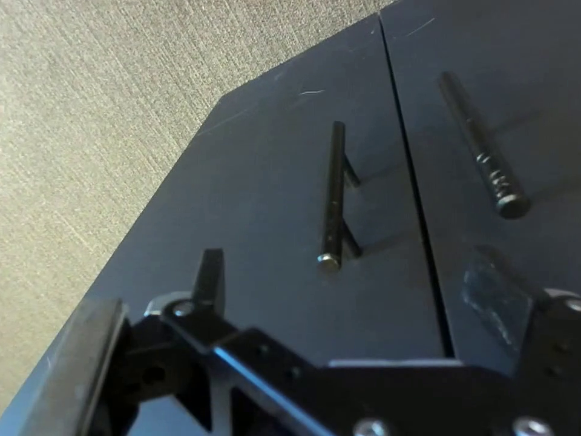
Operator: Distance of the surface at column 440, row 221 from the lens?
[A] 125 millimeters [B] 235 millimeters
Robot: [B]
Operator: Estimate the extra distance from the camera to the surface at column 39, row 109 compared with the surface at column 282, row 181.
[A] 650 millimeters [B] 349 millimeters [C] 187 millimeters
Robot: [A]
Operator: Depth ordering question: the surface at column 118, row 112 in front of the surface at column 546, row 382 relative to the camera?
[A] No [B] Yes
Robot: [A]
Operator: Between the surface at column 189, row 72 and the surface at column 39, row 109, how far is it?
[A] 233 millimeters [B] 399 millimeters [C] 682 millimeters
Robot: [B]
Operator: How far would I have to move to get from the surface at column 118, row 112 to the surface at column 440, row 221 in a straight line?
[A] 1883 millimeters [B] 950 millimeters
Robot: [B]
